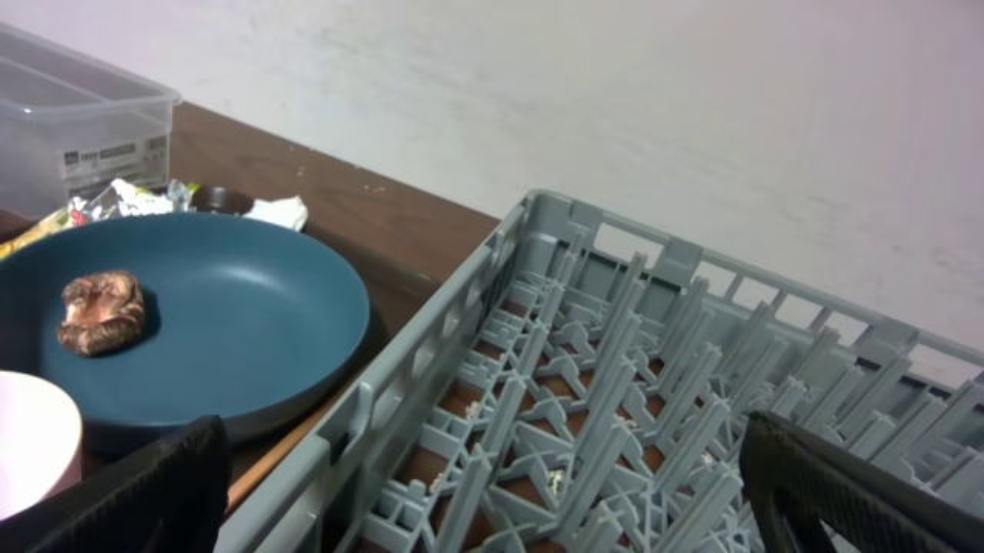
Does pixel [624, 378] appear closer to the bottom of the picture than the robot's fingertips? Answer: no
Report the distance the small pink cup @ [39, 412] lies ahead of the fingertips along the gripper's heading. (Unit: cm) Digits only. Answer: 6.2
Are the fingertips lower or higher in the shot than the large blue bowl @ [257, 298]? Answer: lower
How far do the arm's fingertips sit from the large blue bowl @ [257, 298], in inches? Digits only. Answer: 12.6
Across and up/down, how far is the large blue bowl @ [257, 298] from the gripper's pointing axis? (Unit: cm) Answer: left by 17.1, down by 9.8
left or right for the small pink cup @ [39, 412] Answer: left
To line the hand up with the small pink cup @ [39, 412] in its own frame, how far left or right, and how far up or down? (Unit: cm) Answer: left by 15.4, down by 4.3
